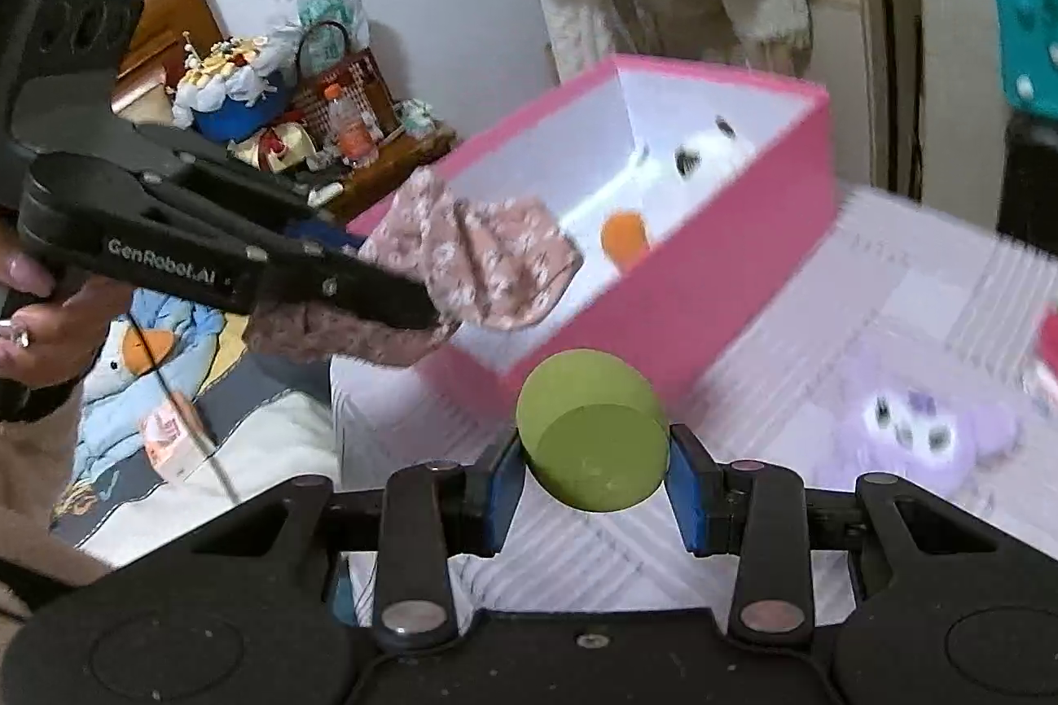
Operator: With the gripper opened to 2 cm, will the green egg-shaped sponge fit between the fingers? Return a boolean.
Robot: false
Operator: Checking: how far is the green egg-shaped sponge from my camera right now in cm?
Robot: 14 cm
Operator: Need to know the nearer one: the purple plush or the pink box.
Robot: the purple plush
